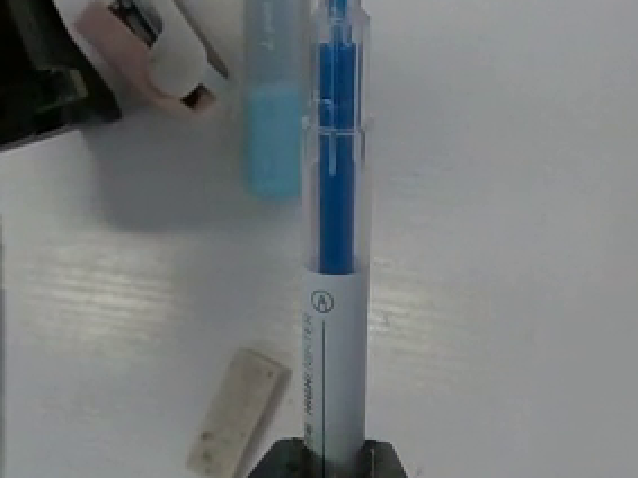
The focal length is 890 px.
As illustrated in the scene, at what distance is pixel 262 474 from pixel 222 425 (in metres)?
0.234

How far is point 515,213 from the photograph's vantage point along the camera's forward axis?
13.72 inches

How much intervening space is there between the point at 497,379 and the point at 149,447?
5.80 inches

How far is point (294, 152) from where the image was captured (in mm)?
359

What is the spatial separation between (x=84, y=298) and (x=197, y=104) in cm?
9.6

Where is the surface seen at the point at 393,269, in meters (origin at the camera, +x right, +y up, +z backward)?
(0.030, -0.013, -0.356)

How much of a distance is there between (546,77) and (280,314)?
142 millimetres

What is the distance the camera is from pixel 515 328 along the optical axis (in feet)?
1.118

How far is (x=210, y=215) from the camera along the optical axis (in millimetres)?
379

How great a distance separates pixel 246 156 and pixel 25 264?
0.112m

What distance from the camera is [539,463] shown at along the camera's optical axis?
0.330m

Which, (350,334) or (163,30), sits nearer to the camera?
(350,334)

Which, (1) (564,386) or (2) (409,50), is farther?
(2) (409,50)

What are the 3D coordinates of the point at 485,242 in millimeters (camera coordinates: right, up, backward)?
(66, -2, -349)

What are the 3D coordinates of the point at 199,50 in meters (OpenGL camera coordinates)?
(-0.047, 0.073, -0.364)

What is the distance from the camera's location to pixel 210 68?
366mm

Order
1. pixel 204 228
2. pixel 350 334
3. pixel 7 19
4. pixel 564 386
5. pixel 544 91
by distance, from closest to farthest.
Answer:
pixel 350 334, pixel 7 19, pixel 564 386, pixel 544 91, pixel 204 228

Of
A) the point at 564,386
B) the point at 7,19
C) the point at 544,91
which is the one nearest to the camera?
the point at 7,19

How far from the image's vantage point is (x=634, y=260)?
0.334 meters

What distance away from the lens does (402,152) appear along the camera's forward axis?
0.364 metres

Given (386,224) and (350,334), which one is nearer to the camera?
(350,334)

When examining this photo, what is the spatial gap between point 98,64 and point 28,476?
0.597 feet

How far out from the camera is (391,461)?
0.132 metres
